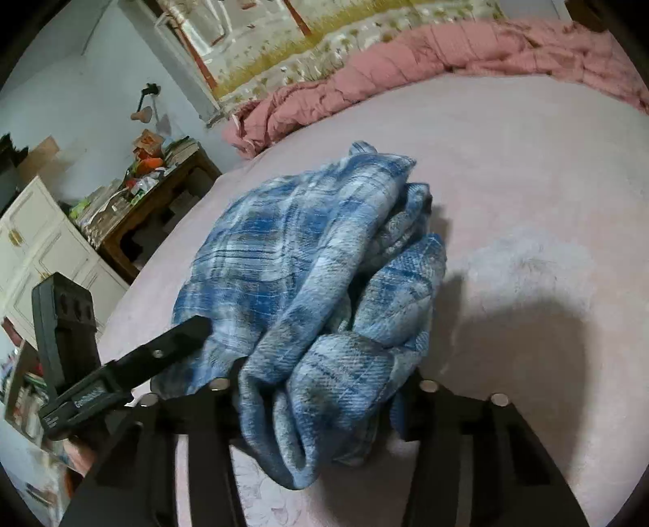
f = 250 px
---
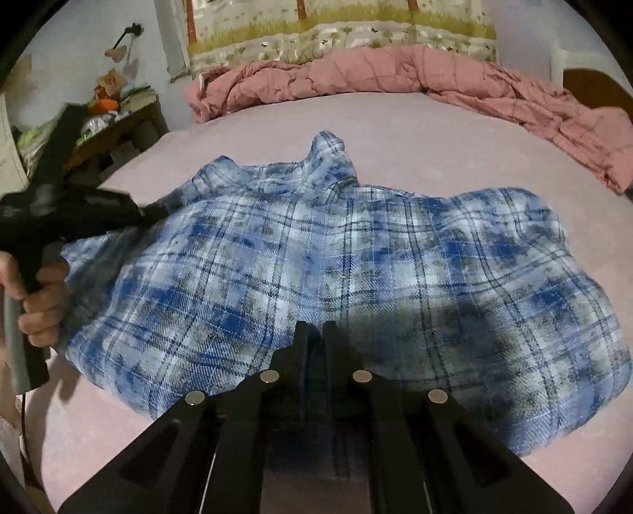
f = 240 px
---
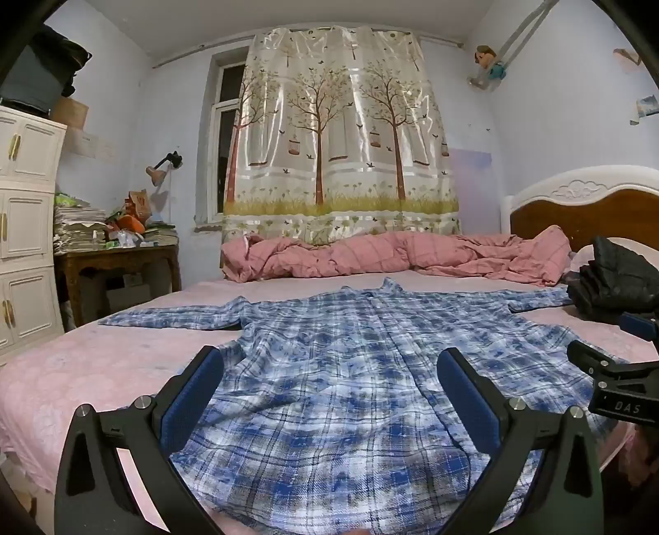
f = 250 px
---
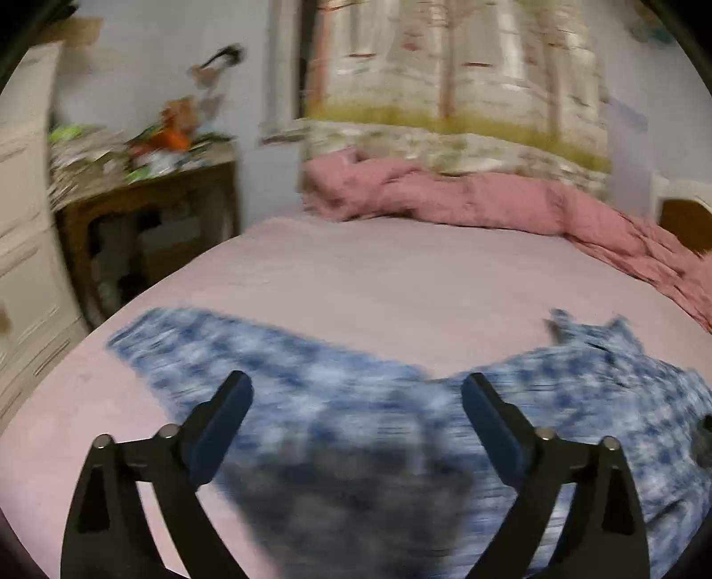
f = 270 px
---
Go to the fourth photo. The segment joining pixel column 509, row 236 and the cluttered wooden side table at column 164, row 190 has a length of 1229 mm.
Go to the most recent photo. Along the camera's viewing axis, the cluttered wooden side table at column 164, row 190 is 797 mm out.
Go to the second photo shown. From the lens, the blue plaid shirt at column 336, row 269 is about 144 mm away.
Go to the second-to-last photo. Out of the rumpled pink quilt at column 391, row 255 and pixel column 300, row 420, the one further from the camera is the rumpled pink quilt at column 391, row 255.
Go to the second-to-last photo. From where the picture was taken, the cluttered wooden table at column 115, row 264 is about 964 mm away.
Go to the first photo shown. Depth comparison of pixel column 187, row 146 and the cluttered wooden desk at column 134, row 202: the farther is pixel column 187, row 146.
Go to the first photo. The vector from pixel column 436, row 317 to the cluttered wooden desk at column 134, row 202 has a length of 1535 mm.
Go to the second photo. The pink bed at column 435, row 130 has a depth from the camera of 345 mm.
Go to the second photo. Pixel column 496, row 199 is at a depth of 134 mm.
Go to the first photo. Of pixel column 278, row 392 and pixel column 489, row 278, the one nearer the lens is pixel column 278, row 392.
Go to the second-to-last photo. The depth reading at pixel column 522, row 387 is 194 mm.
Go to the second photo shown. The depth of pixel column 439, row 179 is 224 mm.
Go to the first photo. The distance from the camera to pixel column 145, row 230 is 1384 mm.
